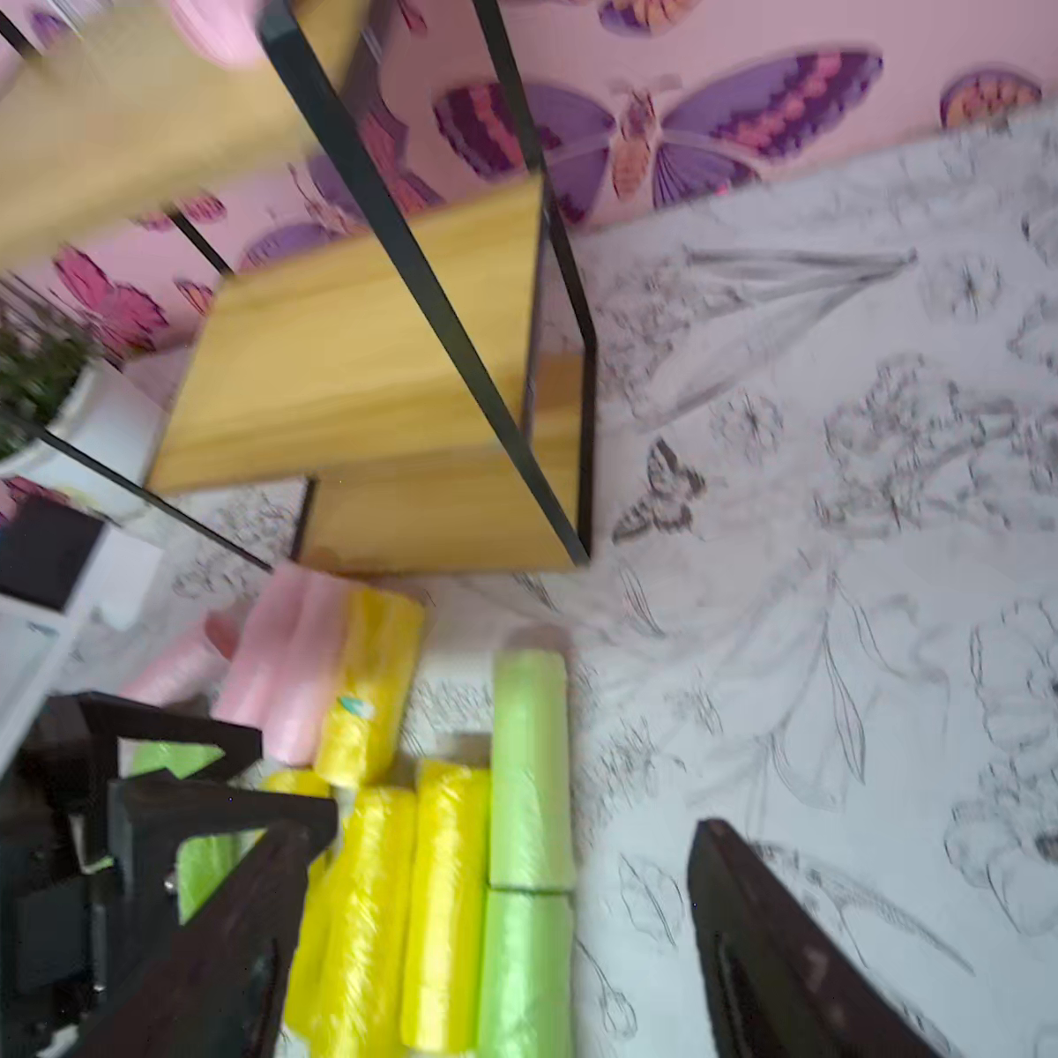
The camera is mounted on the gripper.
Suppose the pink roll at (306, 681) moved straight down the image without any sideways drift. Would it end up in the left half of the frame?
yes
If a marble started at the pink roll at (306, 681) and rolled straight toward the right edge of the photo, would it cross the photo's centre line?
yes
